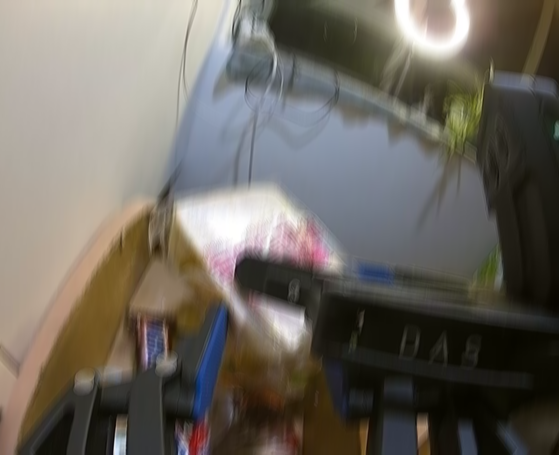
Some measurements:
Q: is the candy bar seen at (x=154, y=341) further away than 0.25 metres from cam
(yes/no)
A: No.
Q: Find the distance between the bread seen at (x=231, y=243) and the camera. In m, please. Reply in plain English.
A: I'd estimate 0.137 metres.
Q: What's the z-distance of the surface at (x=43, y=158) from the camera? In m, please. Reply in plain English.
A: I'd say 0.143 metres.
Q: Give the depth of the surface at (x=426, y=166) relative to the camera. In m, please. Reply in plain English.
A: 0.704 metres or so.
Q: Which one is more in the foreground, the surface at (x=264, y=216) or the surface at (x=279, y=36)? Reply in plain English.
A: The surface at (x=264, y=216) is closer to the camera.
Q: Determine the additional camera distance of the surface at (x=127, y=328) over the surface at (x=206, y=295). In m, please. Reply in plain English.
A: About 0.054 metres.
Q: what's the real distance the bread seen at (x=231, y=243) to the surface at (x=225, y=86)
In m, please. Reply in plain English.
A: Looks like 0.567 metres.
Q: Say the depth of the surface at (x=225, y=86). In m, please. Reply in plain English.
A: The camera is 0.586 metres from the surface at (x=225, y=86).
